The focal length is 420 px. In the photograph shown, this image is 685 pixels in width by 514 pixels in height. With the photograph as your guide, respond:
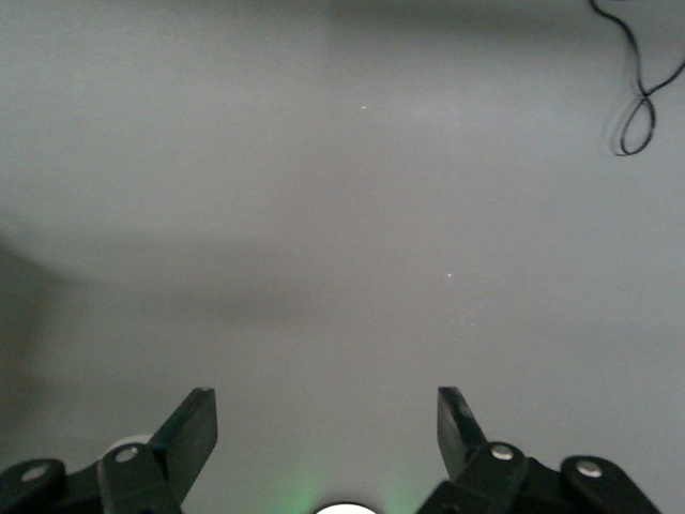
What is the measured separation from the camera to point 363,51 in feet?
1.689

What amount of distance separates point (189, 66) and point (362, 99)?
22.3 cm

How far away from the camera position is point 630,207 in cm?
55.9

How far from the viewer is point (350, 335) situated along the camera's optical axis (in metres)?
0.621

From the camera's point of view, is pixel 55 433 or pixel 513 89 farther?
pixel 55 433

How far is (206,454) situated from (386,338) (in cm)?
49.2

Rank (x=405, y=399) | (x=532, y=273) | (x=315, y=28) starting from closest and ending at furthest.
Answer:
(x=315, y=28) → (x=532, y=273) → (x=405, y=399)

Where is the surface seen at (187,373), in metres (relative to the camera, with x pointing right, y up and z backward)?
(-0.246, -0.179, -0.645)

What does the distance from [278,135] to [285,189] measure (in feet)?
0.231

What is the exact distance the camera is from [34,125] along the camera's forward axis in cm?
54.9

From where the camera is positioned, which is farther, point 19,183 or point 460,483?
point 19,183

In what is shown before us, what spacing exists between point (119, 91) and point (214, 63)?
0.132 meters

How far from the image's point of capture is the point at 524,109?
52.9cm

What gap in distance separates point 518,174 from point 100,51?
0.565 m

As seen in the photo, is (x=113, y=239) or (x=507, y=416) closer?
(x=113, y=239)

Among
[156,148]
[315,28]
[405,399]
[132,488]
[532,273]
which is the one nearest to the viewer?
[132,488]

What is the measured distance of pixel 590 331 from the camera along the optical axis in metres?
0.611

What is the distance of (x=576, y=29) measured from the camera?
503 millimetres

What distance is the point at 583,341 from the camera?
615 millimetres

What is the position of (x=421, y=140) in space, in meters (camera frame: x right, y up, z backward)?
(0.099, 0.154, -0.543)

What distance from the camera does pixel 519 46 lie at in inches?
20.05

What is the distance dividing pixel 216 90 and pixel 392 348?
43.5 cm

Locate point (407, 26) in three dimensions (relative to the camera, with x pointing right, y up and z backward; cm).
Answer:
(7.6, 28.6, -50.6)
